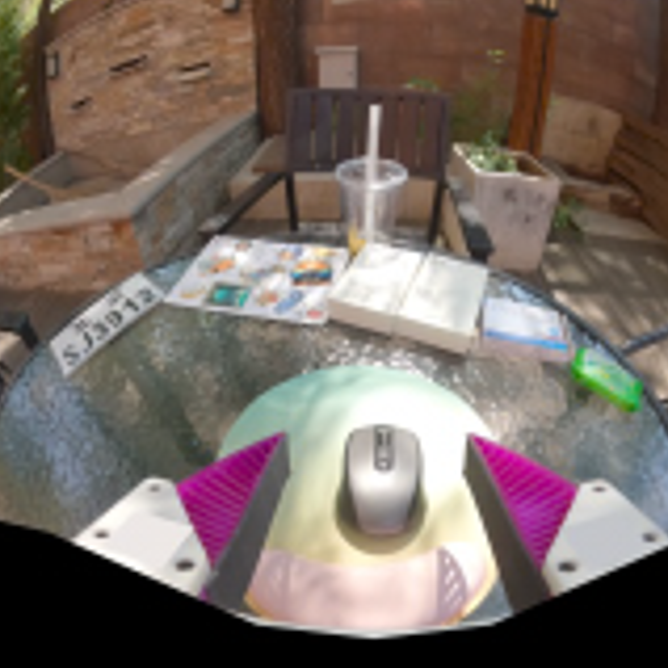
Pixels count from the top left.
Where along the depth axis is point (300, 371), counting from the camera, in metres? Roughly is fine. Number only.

0.3

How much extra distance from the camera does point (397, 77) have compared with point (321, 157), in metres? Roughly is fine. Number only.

1.5

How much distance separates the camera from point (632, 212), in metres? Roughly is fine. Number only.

2.2

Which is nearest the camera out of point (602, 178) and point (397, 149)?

point (397, 149)

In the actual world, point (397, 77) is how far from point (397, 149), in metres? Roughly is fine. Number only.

2.2

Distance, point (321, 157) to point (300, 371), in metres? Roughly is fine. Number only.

0.9

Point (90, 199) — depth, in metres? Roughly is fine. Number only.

1.5

